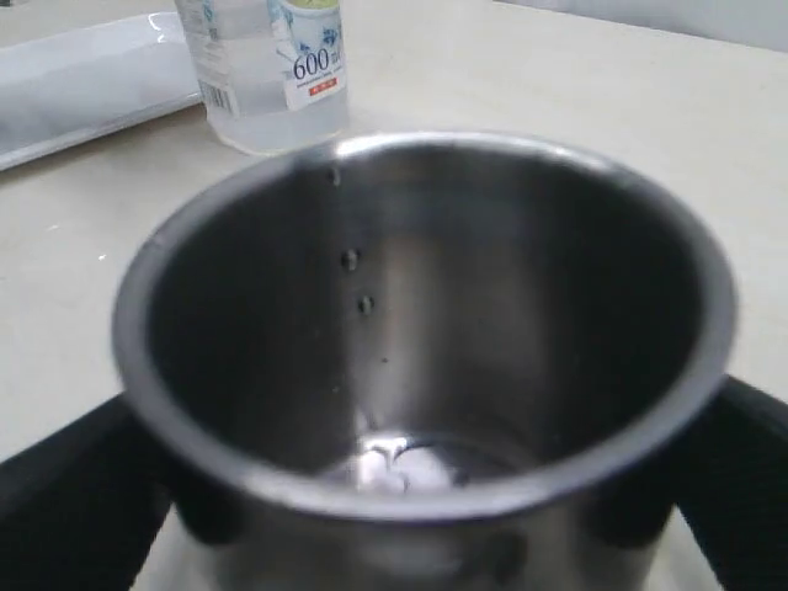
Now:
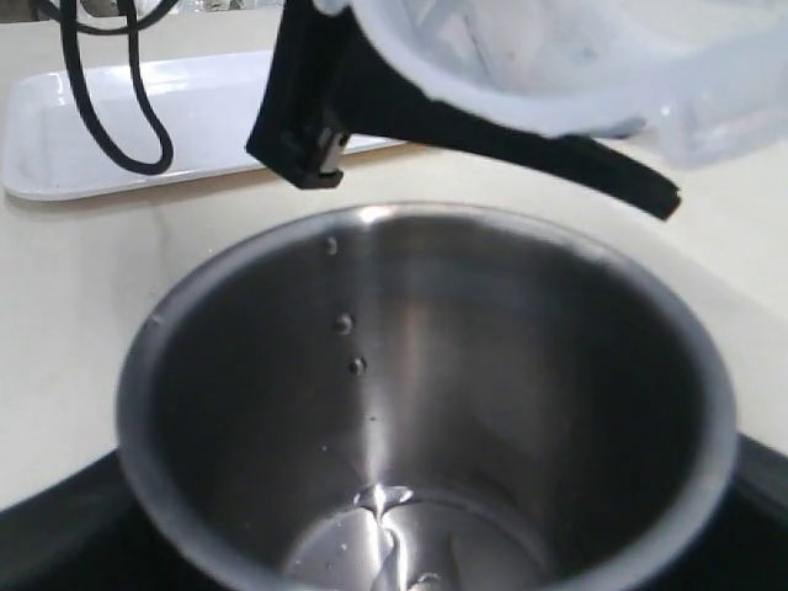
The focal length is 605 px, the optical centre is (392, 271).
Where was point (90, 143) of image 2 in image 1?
out of view
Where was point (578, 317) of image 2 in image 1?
moved
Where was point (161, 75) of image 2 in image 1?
out of view
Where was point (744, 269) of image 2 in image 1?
[547, 137]
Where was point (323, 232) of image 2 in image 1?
moved
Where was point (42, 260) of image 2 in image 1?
out of view
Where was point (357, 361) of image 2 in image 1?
moved
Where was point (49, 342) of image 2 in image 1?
out of view
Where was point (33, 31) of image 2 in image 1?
out of view
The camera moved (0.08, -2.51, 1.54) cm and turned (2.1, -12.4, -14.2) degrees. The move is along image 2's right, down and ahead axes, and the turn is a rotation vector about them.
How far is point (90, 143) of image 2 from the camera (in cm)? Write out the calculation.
Same point in image 1: out of view, so can't triangulate
Estimated depth ≈ 33.9 cm
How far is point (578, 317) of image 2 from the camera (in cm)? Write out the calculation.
Same point in image 1: it moved, so can't triangulate
Estimated depth ≈ 10.5 cm
